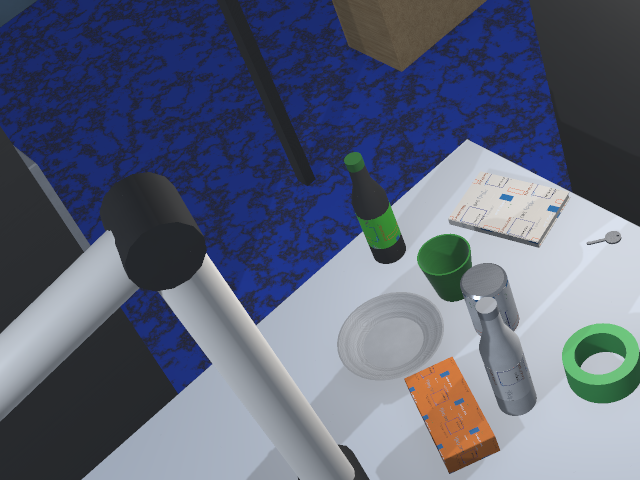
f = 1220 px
The distance from the camera to the box at pixel (452, 415) is 182 cm.
The surface at (579, 385) sits 179 cm from the camera.
Between the can at pixel (489, 286) and the plate at pixel (390, 336), the distance is 21 cm.
Of the can at pixel (489, 286) and the surface at (150, 241), the more distant from the viewpoint is the can at pixel (489, 286).
The plate at pixel (390, 336) appears at a camera distance of 200 cm.
The surface at (169, 386) is at a depth of 296 cm.
The scene depth at the surface at (382, 293) is 208 cm.
From the lens, the surface at (37, 319) is about 128 cm away.
